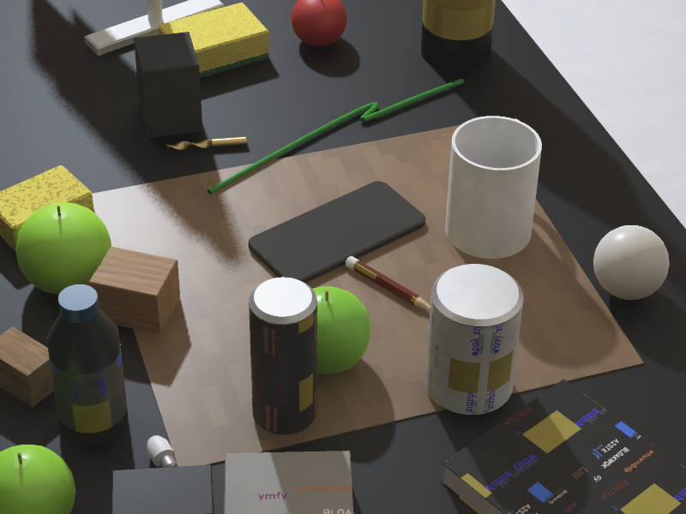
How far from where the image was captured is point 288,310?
121.9cm

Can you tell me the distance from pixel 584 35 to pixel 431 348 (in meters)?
1.800

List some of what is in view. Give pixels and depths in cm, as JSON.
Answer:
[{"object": "block", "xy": [136, 289], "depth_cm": 136.4}]

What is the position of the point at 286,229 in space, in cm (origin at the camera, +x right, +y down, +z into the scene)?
(-5.3, -2.6, 148.6)

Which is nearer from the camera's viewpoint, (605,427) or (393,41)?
(605,427)

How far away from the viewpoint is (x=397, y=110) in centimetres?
164.6

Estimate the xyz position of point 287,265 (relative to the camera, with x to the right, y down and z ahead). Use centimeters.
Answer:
(-5.0, 0.7, 144.8)

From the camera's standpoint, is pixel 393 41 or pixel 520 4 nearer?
pixel 393 41

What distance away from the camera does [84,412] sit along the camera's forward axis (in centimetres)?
126.6

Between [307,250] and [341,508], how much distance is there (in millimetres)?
329

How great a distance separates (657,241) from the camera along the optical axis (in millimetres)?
1400

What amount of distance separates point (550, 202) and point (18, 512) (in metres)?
0.620

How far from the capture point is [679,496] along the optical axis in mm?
1229

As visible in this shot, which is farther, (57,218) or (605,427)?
(57,218)

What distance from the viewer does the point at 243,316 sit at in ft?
4.619

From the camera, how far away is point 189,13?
1.758m

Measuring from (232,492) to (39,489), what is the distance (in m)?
0.145

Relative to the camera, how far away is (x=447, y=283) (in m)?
1.281
